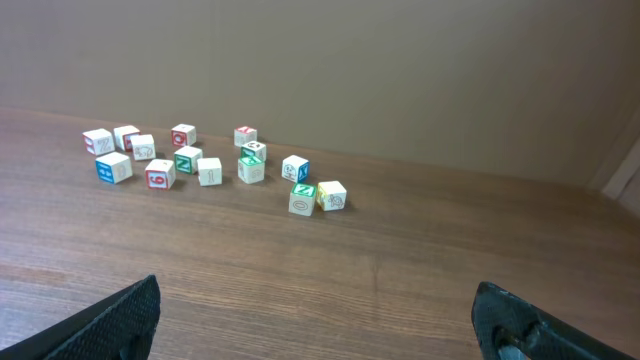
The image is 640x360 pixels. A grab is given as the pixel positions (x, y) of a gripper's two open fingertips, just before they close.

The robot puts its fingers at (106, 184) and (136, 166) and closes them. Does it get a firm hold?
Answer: Yes

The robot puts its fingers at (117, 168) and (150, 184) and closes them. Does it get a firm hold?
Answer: No

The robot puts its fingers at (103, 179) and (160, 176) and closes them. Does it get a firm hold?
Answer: No

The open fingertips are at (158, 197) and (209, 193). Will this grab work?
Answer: No

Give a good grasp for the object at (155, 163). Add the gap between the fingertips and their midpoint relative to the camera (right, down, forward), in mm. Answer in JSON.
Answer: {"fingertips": [[143, 177], [180, 181]], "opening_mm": 51, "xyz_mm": [-217, 0, 454]}

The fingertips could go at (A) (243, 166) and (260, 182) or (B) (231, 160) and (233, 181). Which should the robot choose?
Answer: A

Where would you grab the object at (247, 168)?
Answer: [[233, 165], [260, 186]]

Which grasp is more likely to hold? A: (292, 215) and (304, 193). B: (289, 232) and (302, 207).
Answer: A

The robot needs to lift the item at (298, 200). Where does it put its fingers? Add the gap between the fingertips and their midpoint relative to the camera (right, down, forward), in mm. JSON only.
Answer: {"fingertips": [[285, 199], [318, 212]], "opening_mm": 50, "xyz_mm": [-20, 36, 441]}

